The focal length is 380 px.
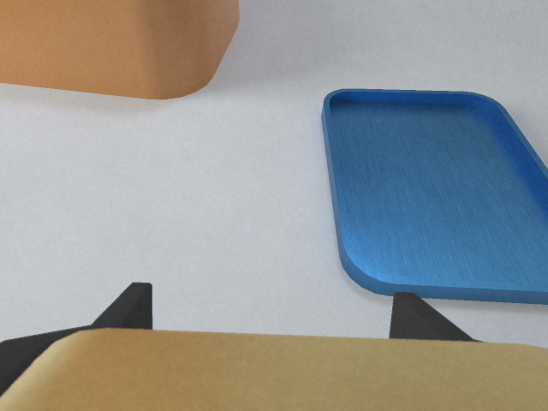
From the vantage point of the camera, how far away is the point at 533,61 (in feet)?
1.087

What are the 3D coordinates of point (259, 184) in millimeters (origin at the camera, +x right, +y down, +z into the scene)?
(-9, -12, 218)

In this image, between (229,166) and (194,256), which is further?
(229,166)

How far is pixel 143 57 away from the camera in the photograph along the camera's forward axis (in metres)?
0.247

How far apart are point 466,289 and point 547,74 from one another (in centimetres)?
24.3

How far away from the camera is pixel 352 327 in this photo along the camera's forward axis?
0.164m

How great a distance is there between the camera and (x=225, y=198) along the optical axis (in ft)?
0.687

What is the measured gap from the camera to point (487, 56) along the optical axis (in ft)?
1.095

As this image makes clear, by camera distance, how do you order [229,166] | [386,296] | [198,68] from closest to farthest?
[386,296] → [229,166] → [198,68]

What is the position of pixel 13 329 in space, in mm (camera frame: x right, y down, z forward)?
(-112, 53, 152)

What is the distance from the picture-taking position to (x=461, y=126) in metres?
0.260

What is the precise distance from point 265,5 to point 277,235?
302mm

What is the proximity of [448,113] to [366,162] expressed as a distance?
8.3 centimetres

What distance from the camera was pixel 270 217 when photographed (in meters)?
0.202

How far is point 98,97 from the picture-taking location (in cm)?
27.0

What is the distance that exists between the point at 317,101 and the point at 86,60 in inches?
6.58

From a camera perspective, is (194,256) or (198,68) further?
(198,68)
